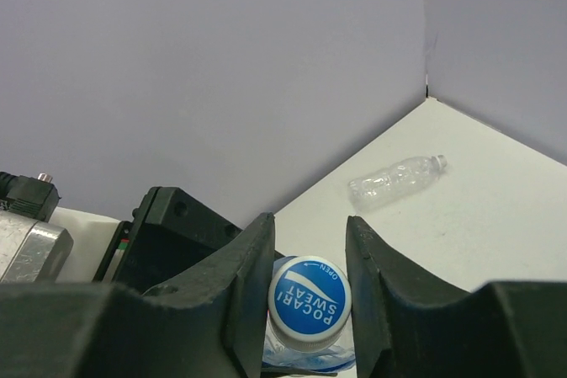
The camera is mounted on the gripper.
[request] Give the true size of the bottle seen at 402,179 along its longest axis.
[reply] Around 214 mm, longest side.
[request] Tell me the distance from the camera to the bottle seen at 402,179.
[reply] 796 mm.
